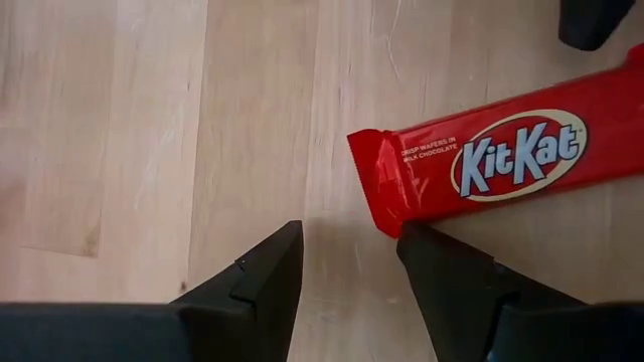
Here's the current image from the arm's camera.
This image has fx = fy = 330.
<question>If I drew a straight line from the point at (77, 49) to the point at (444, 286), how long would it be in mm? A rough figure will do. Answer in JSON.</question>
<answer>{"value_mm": 172}</answer>
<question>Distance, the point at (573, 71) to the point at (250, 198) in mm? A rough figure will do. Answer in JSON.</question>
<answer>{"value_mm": 107}</answer>
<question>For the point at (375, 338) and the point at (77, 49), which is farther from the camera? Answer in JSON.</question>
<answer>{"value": "point at (77, 49)"}</answer>
